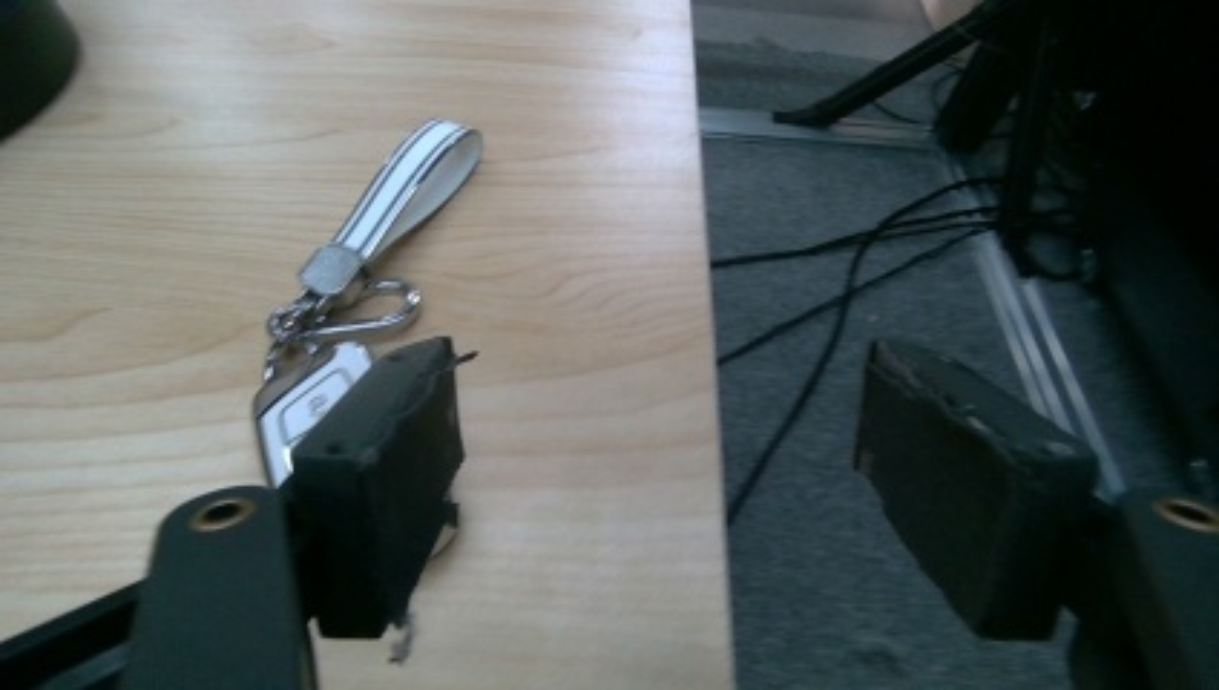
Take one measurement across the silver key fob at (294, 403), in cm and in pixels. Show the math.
Real size ≈ 3.4 cm
Endpoints: (262, 448), (341, 342)
Size in pixels = √((341 − 262)² + (448 − 342)²) = 132 px
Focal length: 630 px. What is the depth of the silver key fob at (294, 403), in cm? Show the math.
Depth = focal length × real size ÷ size in pixels = 630 × 3.4 ÷ 132 = 16.2 cm
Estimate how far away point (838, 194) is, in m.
1.17
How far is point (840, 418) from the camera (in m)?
0.91
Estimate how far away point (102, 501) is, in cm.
16.4
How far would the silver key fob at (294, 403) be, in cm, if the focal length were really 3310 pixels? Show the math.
Depth = focal length × real size ÷ size in pixels = 3310 × 3.4 ÷ 132 = 85.3 cm
